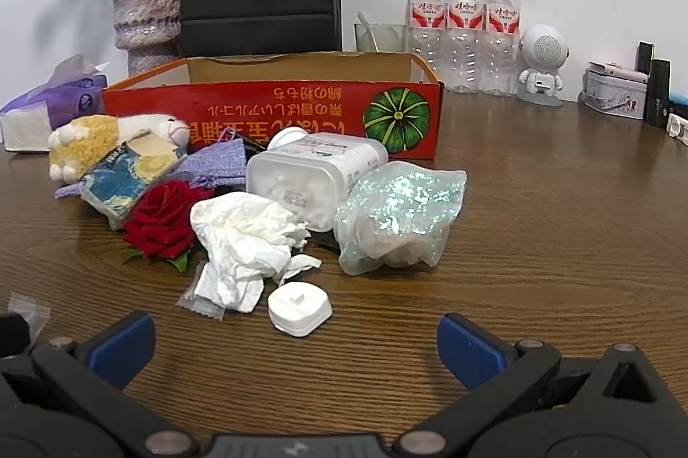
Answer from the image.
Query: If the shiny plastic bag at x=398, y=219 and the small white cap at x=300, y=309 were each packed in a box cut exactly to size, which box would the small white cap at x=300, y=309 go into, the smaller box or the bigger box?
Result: the smaller box
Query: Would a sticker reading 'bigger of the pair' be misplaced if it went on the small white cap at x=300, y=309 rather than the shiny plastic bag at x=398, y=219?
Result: yes
